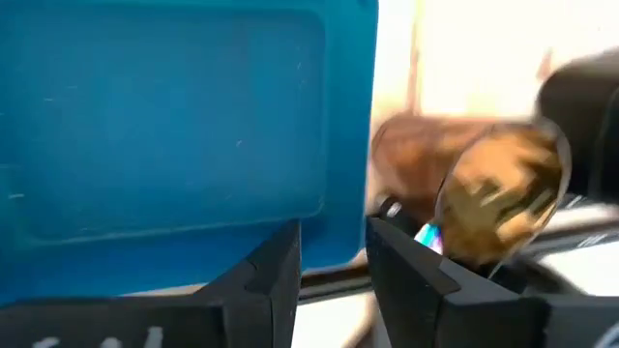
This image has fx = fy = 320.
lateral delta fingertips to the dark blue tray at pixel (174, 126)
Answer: Best guess: 10.9 centimeters to the left.
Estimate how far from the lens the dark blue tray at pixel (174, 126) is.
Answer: That's 23.1 centimeters.
